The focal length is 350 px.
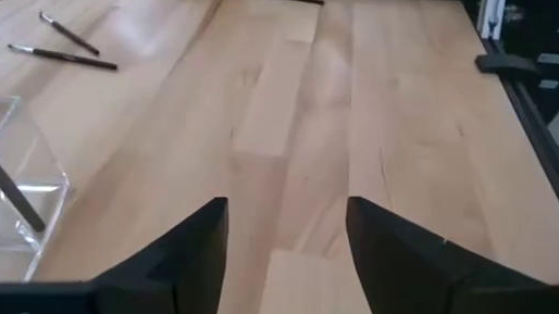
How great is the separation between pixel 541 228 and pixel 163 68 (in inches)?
13.64

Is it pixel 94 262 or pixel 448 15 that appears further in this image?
pixel 448 15

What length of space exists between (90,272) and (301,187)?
5.85 inches

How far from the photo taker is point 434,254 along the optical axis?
6.9 centimetres

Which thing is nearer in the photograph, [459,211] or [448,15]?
[459,211]

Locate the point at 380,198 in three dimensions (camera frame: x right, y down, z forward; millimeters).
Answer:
(71, 30, 257)

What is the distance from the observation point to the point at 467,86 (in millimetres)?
360

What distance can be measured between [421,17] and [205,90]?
308mm

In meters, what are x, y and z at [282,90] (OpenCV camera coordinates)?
(0.002, -0.064, 0.342)

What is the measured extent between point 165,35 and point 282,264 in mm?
316

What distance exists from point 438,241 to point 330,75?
0.305 m

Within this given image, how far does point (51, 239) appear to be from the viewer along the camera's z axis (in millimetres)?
219

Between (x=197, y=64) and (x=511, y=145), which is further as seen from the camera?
(x=197, y=64)

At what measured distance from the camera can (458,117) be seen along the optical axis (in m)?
0.325

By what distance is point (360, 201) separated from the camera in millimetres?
102

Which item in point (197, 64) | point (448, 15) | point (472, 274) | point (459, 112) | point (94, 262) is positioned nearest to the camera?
point (472, 274)

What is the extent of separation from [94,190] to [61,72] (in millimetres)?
176

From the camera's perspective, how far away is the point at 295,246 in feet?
0.744

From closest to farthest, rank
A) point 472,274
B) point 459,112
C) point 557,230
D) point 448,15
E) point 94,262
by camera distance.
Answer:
point 472,274
point 94,262
point 557,230
point 459,112
point 448,15

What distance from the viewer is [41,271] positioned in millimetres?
204

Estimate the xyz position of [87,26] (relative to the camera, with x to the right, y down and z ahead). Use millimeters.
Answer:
(-237, -161, 417)

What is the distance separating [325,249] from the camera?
226 millimetres

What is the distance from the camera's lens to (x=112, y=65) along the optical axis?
1.162 ft
